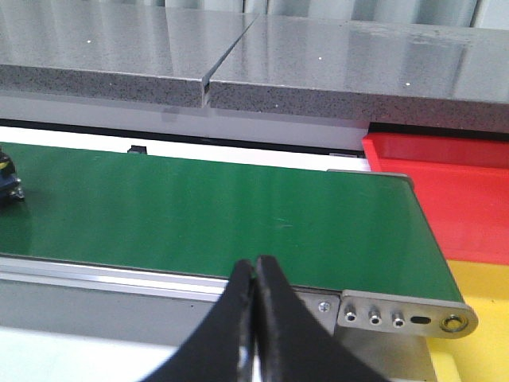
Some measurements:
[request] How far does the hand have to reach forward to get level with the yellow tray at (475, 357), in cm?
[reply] Roughly 12.3 centimeters.
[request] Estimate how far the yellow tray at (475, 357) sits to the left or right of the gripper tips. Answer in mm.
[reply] 156 millimeters to the right.
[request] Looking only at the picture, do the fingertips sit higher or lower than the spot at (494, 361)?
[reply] Higher.
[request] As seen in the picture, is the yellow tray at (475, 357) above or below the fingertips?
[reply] Below.
